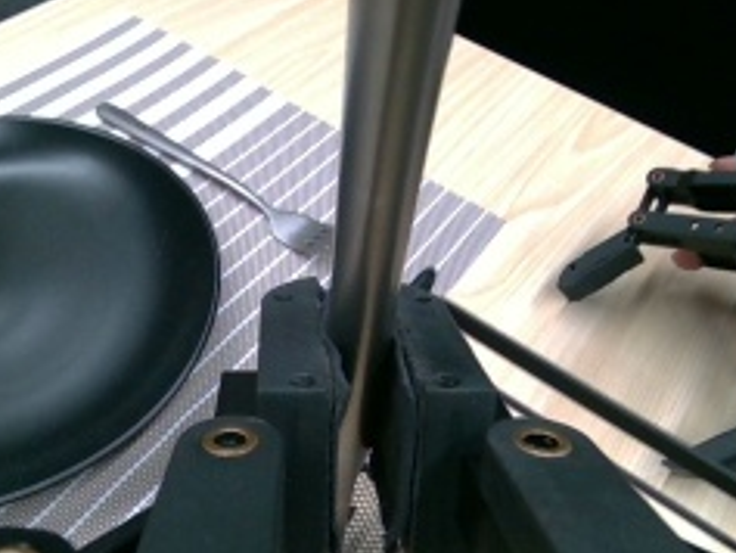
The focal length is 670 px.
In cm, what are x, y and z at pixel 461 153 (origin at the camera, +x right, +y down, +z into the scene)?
(5.3, -7.2, 40.9)

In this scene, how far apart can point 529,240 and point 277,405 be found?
31.4 cm

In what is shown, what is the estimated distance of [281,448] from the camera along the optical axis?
69mm

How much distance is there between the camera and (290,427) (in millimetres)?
77

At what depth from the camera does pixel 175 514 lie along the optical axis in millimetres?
58

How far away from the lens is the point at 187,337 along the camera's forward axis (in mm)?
268

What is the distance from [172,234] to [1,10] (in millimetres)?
1362

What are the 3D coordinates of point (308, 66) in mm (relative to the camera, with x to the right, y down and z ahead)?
(-40, -136, 440)

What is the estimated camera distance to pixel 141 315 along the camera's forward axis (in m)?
0.29

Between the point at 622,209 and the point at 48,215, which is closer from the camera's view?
the point at 48,215

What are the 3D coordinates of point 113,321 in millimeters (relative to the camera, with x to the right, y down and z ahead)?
(-112, 20, 285)

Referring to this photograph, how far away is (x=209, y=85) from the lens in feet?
1.35

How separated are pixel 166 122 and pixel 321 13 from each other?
16.1cm

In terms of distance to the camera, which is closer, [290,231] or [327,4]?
[290,231]

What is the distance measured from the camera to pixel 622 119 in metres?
0.46

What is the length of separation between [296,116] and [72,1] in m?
0.19

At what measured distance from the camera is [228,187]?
1.173 feet

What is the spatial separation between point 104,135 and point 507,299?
0.718 ft

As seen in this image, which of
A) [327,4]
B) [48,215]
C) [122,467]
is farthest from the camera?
[327,4]

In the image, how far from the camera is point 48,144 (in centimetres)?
32.6

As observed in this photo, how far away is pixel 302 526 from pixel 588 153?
1.282ft

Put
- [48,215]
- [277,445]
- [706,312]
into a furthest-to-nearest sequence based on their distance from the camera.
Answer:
[706,312] > [48,215] > [277,445]

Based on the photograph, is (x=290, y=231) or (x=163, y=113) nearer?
(x=290, y=231)
